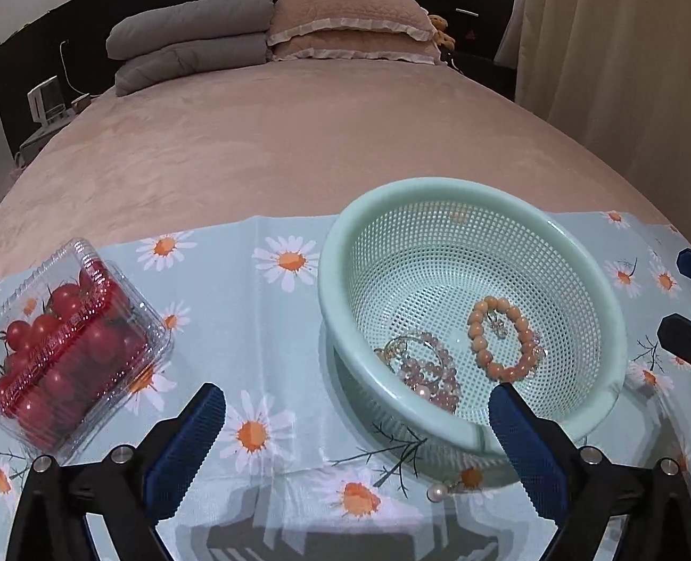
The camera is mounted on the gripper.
measured depth of point (386,69) - 91 cm
point (249,98) depth value - 62 cm
camera-to-point (409,275) distance - 28 cm
measured depth of point (286,192) - 35 cm
point (335,512) camera distance - 15 cm
more remote of point (173,425) and point (273,333) - Point (273,333)
